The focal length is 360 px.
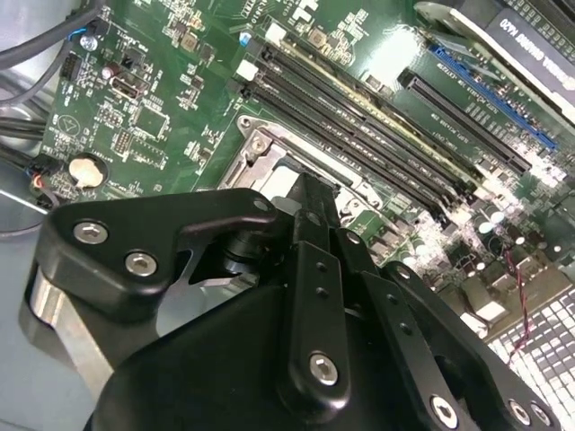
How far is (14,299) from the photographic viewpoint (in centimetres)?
18.1

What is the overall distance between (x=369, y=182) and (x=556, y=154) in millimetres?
109

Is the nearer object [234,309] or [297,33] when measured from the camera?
[234,309]

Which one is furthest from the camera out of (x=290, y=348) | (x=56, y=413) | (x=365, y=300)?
(x=56, y=413)

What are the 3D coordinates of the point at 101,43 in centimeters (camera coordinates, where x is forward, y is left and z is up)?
(18.1, 9.5, 8.8)

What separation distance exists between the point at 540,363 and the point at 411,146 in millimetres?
149

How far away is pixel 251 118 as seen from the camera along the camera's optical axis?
0.199 m

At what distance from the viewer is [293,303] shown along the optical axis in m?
0.077

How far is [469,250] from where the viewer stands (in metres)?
0.240

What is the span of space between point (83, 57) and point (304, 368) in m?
0.198

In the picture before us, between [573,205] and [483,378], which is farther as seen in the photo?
[573,205]

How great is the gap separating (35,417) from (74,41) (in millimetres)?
178

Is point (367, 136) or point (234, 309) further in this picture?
point (367, 136)

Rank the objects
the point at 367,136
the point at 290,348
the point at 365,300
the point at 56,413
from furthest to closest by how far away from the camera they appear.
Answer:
the point at 367,136, the point at 56,413, the point at 365,300, the point at 290,348

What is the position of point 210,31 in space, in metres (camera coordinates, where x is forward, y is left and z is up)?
(0.177, 0.038, 0.091)

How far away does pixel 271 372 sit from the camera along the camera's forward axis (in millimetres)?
66

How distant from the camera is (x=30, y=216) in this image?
0.730 ft

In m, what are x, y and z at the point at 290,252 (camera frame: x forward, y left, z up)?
(0.099, -0.001, -0.011)

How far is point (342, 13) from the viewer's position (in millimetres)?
170

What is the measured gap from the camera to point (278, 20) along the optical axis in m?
0.173

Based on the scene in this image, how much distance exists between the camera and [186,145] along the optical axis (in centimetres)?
21.0

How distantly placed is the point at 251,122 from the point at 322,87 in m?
0.044

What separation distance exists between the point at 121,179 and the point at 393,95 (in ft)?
0.558
